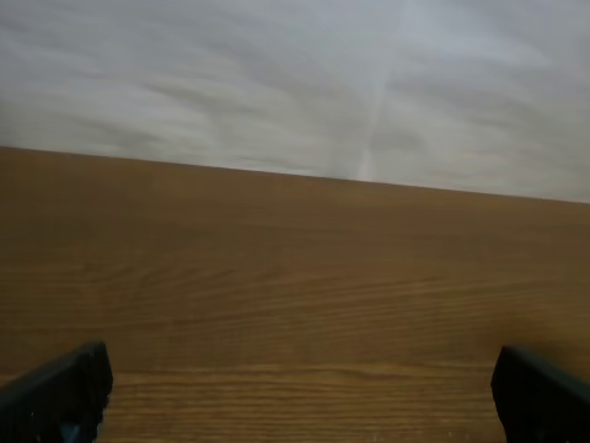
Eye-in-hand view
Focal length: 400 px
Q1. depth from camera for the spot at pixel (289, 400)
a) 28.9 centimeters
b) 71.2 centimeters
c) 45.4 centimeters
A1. a

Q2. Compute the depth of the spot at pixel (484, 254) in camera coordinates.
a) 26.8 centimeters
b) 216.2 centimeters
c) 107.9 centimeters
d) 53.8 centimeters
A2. d

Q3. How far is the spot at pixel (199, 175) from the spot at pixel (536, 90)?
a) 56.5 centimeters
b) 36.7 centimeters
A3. a

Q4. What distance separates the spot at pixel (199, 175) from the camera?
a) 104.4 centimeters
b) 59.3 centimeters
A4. b

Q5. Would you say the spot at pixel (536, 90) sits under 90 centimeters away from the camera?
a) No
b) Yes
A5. b

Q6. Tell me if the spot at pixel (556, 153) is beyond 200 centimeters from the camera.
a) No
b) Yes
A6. a

